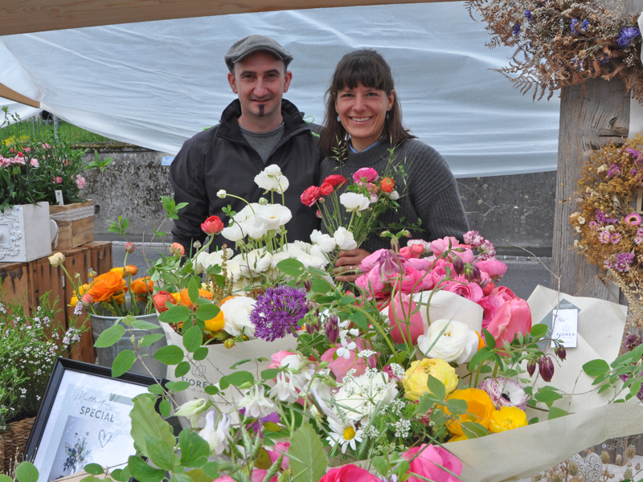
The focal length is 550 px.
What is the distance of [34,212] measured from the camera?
2.10m

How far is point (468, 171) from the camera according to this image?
351 centimetres

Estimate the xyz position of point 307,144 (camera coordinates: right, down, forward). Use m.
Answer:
(-0.05, -0.37, 2.09)

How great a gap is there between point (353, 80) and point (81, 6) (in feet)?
2.79

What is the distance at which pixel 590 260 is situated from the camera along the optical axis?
1881mm

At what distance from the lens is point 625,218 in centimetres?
181

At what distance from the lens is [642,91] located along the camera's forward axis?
69.1 inches

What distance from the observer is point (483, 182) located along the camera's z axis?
7694 millimetres

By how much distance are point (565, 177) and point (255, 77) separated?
1.18 m

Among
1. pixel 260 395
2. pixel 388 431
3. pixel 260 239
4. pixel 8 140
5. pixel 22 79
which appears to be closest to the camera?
pixel 260 395

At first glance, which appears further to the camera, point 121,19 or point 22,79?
point 22,79

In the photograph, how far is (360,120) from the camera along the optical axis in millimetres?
1673

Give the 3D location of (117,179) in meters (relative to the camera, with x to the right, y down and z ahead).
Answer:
(-3.24, -0.98, 8.92)

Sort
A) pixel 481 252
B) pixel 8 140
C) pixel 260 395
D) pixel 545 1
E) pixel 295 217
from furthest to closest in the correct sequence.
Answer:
pixel 8 140 → pixel 295 217 → pixel 545 1 → pixel 481 252 → pixel 260 395

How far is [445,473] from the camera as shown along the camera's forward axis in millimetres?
502

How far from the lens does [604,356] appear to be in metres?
0.73

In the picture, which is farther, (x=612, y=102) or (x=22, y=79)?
(x=22, y=79)

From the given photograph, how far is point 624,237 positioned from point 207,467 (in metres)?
1.78

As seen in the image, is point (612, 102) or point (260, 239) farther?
point (612, 102)

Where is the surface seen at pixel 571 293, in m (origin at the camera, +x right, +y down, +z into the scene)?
(0.92, 0.19, 1.99)

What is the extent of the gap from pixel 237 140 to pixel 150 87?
1.30m

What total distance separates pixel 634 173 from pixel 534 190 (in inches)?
236

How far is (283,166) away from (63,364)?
1.21 meters
